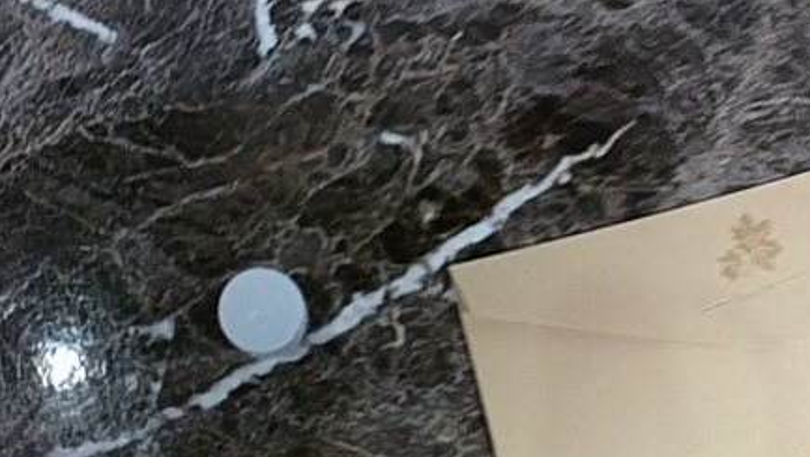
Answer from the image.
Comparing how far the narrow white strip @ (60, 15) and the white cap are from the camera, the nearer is the white cap.
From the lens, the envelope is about 195 mm away.
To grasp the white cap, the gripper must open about 23 mm.
